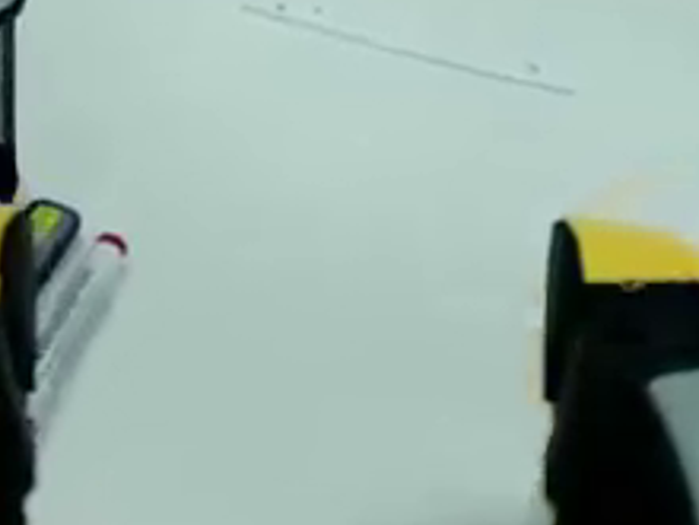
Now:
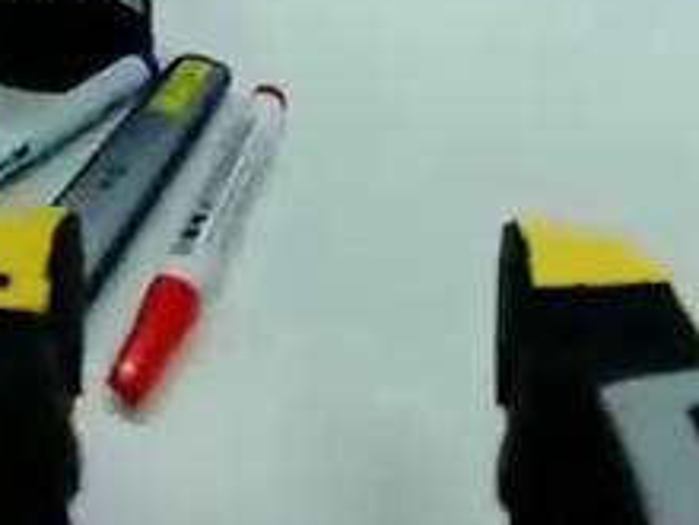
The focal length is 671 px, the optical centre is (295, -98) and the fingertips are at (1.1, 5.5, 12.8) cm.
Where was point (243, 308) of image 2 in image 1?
[74, 443]
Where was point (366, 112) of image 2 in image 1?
[213, 251]
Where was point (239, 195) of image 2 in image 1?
[68, 347]
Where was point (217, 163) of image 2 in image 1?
[55, 312]
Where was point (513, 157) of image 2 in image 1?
[341, 303]
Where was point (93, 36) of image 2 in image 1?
out of view
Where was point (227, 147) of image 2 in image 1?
[65, 297]
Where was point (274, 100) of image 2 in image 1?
[115, 249]
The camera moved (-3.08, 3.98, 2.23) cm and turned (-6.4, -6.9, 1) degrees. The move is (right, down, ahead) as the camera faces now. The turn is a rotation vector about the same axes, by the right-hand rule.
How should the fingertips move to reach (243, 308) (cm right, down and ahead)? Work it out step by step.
Same point in image 1: (74, 443)
Lens distortion: too large to triangulate
Estimated depth ≈ 15.1 cm
Right of the camera ≈ -1.3 cm
Down from the camera ≈ 10.6 cm
Offset = (right, down, depth) - fingertips = (-1.3, 10.6, 15.1) - (1.1, 5.5, 12.8) = (-2.4, 5.1, 2.3) cm
Is that point where the fingertips would close? no
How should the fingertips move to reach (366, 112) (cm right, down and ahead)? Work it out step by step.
Same point in image 1: (213, 251)
Lens distortion: too large to triangulate
Estimated depth ≈ 24.9 cm
Right of the camera ≈ 2.8 cm
Down from the camera ≈ 8.1 cm
Offset = (right, down, depth) - fingertips = (2.8, 8.1, 24.9) - (1.1, 5.5, 12.8) = (1.7, 2.6, 12.1) cm
Is that point where the fingertips would close? no
